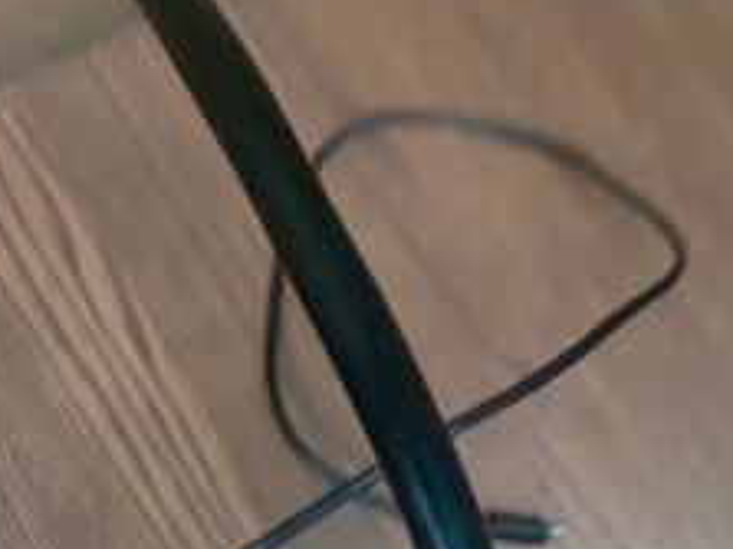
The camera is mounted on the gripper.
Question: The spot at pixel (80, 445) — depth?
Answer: 41.6 centimetres

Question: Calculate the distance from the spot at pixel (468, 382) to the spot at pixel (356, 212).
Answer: 8.4 centimetres

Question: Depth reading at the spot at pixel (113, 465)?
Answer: 41.4 centimetres

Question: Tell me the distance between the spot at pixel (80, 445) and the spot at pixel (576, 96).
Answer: 25.0 centimetres

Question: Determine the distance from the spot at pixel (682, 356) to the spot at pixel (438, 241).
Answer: 11.3 centimetres

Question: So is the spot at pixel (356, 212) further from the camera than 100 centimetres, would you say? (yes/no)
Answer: no

